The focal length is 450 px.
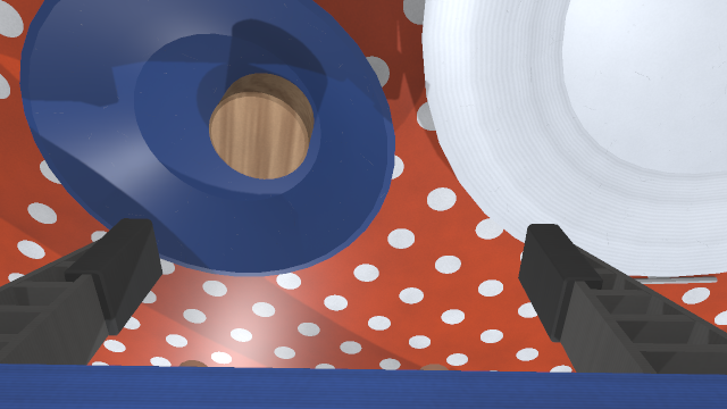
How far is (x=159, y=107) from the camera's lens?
19.0 cm

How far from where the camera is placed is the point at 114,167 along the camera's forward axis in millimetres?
199

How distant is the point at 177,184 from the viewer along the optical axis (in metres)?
0.213

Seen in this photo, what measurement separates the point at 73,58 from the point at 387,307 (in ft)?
0.647

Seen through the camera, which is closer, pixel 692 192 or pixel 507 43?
pixel 507 43

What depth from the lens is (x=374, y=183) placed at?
0.188 m

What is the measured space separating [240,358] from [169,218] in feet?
0.448

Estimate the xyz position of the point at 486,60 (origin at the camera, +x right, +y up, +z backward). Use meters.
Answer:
(0.045, 0.052, -0.164)

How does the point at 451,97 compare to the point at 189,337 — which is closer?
the point at 451,97

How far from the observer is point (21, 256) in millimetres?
254

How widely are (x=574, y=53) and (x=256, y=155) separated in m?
0.128

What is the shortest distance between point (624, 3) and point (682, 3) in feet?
0.065

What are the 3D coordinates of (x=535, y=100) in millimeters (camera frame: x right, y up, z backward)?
(68, 41, -178)

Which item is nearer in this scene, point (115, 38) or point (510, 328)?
point (115, 38)

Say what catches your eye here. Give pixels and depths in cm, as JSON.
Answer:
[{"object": "cylinder", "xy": [262, 126], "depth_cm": 17.1}, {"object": "plate", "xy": [155, 106], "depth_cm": 18.9}]

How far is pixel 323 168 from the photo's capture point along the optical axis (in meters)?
0.203

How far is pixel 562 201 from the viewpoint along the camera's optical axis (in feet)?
0.665

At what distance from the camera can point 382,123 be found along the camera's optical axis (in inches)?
6.64
